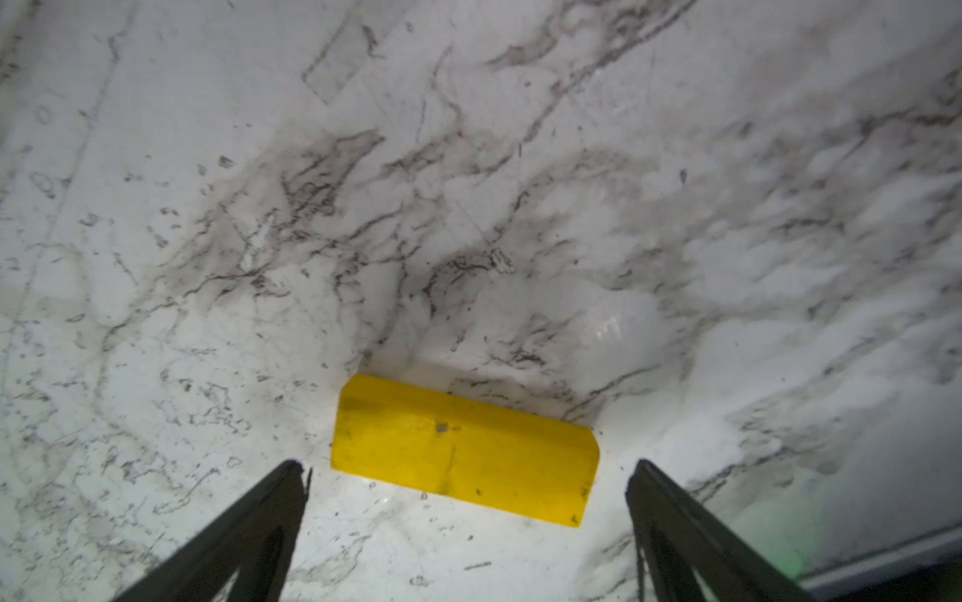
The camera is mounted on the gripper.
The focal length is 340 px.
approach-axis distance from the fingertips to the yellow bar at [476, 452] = 18 mm
